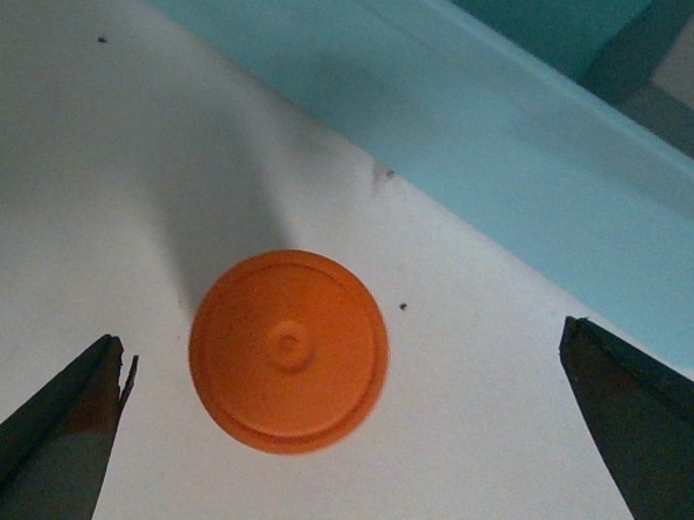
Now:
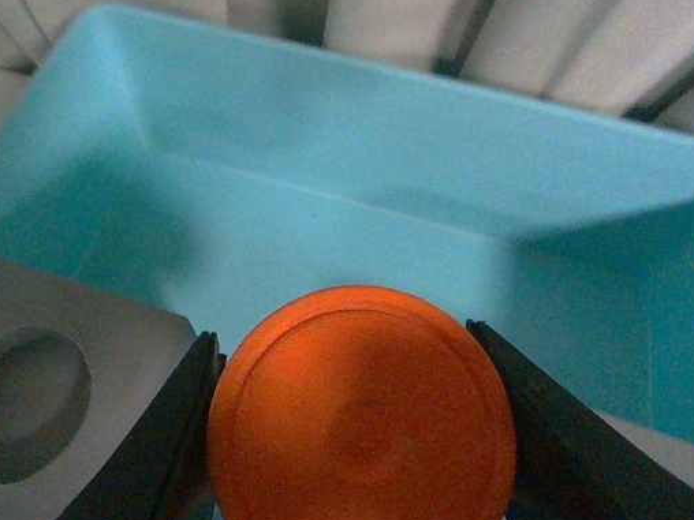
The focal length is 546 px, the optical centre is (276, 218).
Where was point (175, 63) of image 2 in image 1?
out of view
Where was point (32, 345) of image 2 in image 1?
out of view
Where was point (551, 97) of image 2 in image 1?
out of view
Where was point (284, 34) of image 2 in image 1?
out of view
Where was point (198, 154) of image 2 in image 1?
out of view
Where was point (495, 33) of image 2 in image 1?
out of view
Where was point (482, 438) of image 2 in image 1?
on the gripper
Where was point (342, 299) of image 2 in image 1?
moved
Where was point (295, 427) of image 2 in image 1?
moved
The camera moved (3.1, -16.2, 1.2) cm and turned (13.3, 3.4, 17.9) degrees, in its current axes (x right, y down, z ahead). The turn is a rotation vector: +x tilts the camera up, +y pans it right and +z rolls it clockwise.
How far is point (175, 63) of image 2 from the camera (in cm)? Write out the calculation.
Same point in image 1: out of view, so can't triangulate
Depth by eye: about 27.7 cm
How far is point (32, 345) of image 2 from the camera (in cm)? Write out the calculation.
Same point in image 1: out of view, so can't triangulate
Depth by eye: about 20.6 cm
